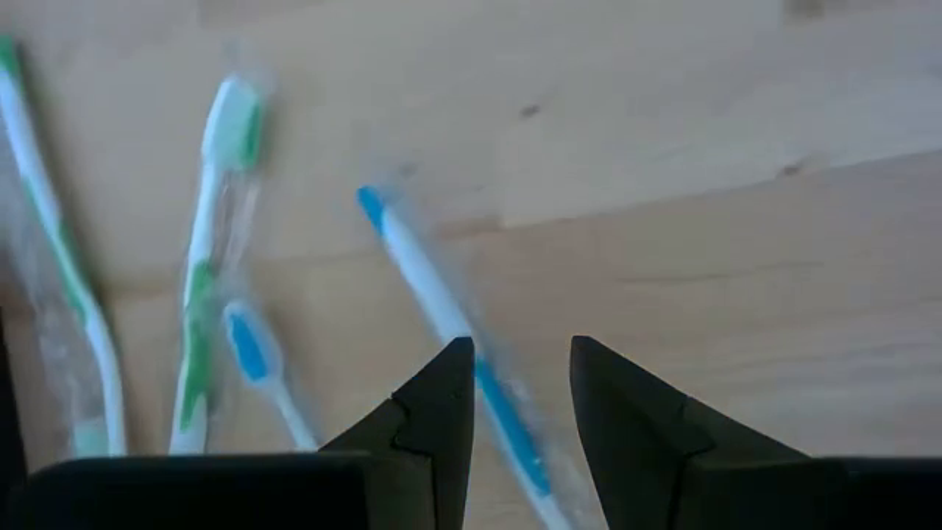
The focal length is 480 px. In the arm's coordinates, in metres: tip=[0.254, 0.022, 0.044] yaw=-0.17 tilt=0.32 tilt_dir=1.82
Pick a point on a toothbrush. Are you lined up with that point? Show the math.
Toothbrush: pixel (436, 301)
Going straight down, the gripper lands at: (526, 315)
Error right in the picture ~ -0.031 m
Error up in the picture ~ 0.005 m
Picture right, in the arm's axes = (cos(yaw), sin(yaw)) = (cos(-0.17), sin(-0.17)) = (0.986, -0.169)
Picture up, in the arm's axes = (-sin(yaw), cos(yaw)) = (0.169, 0.986)
Move = error right * picture right + error up * picture up = -0.031 * (0.986, -0.169) + 0.005 * (0.169, 0.986) = (-0.030, 0.010) m
New position = tip + move = (0.254, 0.022) + (-0.030, 0.010) = (0.224, 0.032) m
Distance to move = sqrt((-0.030)**2 + 0.010**2) = 0.032 m
Lined up (within 0.02 m)? 0.032 >= 0.02, so no
